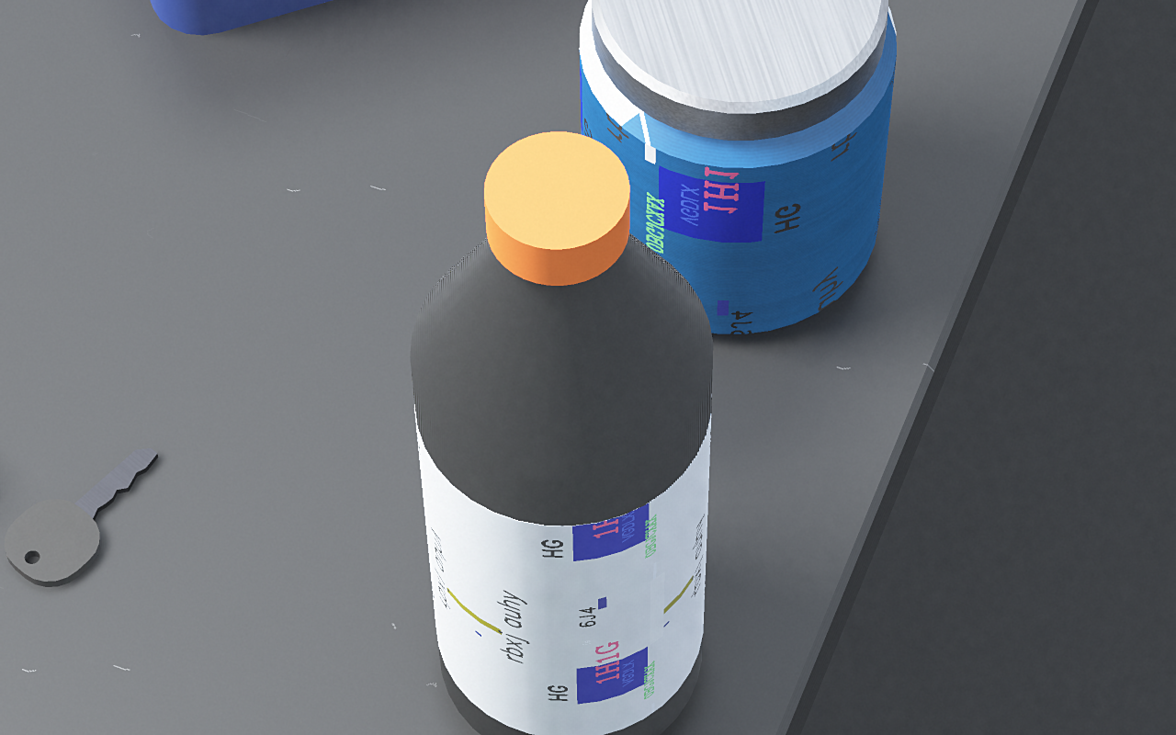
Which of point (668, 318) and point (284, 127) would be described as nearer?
point (668, 318)

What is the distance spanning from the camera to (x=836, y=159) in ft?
2.81

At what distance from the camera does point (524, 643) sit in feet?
2.60

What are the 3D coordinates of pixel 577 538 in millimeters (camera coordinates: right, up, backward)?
(-2, -38, -751)

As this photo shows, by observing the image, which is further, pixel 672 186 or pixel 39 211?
pixel 39 211

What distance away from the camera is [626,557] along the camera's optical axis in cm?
76.3

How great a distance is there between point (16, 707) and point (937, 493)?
0.79 m

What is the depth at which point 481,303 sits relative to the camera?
0.72m

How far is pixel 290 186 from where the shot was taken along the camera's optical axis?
0.94m

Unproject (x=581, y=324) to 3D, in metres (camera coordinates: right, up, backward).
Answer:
(-0.001, 0.009, -0.711)

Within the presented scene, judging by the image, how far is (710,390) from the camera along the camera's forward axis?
0.75 meters

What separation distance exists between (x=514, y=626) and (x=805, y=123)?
0.489ft

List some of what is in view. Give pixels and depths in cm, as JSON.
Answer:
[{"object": "bottle", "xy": [564, 457], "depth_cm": 72.7}]

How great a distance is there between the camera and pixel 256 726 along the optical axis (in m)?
0.85

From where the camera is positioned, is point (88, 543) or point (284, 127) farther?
point (284, 127)

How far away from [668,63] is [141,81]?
7.62 inches

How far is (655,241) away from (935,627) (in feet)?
2.29

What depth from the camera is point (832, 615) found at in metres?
0.87
